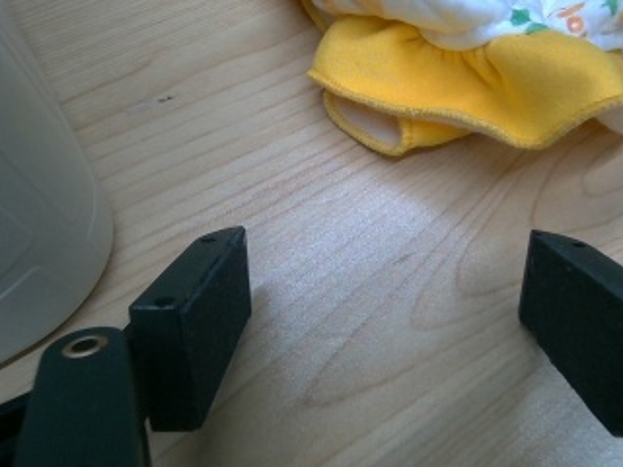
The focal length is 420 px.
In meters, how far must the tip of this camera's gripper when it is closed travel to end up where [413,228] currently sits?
0.01

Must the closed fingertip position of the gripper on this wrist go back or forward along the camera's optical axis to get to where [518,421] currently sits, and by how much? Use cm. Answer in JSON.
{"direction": "back", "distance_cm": 2.2}

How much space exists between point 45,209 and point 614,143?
15.6 centimetres

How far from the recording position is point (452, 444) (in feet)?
0.29

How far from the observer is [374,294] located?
10.7 centimetres

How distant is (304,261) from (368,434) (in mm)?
45

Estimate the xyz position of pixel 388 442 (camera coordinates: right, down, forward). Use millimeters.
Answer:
(17, 46, 91)

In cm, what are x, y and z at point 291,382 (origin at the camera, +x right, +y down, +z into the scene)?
(-0.5, 3.4, 9.8)

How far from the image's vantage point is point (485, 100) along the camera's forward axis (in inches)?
4.48

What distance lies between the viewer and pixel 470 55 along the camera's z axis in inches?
4.61

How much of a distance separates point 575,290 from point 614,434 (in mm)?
24

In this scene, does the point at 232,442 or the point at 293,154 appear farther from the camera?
the point at 293,154

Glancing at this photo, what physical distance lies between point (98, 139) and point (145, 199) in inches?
1.20

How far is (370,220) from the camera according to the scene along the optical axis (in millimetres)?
117

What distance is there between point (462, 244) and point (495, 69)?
4.9cm

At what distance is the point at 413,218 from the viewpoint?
117mm

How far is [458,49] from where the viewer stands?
0.12 metres

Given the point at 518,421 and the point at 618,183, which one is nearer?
the point at 518,421

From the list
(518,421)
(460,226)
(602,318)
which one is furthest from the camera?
(460,226)

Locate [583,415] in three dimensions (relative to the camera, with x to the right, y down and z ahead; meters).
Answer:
(0.061, 0.041, 0.090)

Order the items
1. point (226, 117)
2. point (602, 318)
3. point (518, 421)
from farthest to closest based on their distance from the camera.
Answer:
1. point (226, 117)
2. point (518, 421)
3. point (602, 318)

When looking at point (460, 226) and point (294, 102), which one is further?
point (294, 102)

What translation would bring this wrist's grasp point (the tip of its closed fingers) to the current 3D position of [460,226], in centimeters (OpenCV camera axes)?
(2.3, -0.9, 0.2)

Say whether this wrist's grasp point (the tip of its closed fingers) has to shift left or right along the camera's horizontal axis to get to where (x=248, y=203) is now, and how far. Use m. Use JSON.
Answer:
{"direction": "left", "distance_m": 0.037}

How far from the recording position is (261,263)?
114 mm

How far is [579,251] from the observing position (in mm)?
76
